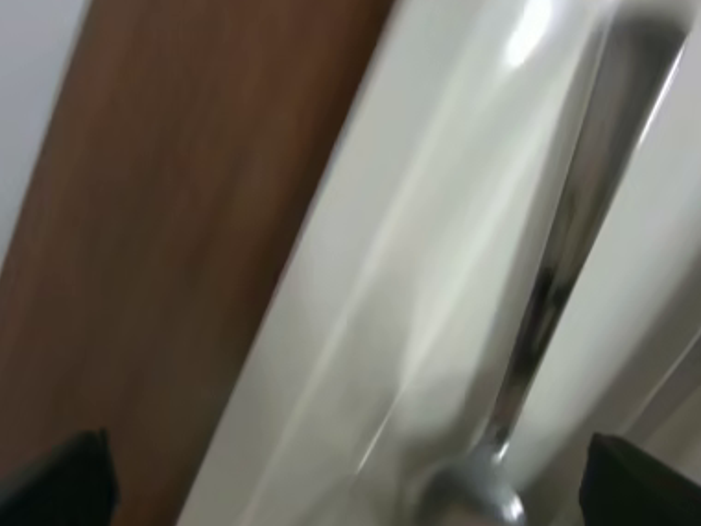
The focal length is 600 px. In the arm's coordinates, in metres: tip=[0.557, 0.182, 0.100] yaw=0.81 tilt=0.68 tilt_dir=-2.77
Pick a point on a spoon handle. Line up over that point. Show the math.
Spoon handle: at (644, 35)
Going straight down, the gripper lands at: (532, 328)
Offset right in the image: about 0.022 m
Offset up in the image: about 0.077 m
Image right, in the arm's axes = (cos(yaw), sin(yaw)) = (cos(0.81), sin(0.81)) = (0.689, 0.724)
Image up, in the arm's axes = (-sin(yaw), cos(yaw)) = (-0.724, 0.689)
Move = offset right * image right + offset up * image up = 0.022 * (0.689, 0.724) + 0.077 * (-0.724, 0.689) = (-0.041, 0.069) m
Target = tip + move = (0.557, 0.182) + (-0.041, 0.069) = (0.516, 0.251) m
Distance to move = sqrt((-0.041)^2 + 0.069^2) = 0.080 m
Lined up before the move (within 0.02 m)? 0.080 >= 0.02, so no
